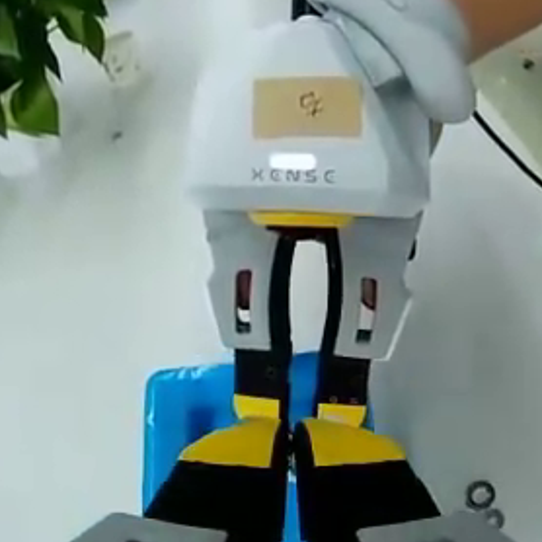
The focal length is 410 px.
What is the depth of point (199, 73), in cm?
59.9
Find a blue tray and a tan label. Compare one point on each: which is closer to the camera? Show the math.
Blue tray: pixel (188, 398), depth ≈ 23.7 cm
Tan label: pixel (301, 106), depth ≈ 9.2 cm
Depths: 9.2 < 23.7
Closer: tan label
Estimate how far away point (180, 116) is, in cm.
51.6
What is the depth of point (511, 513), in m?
0.179
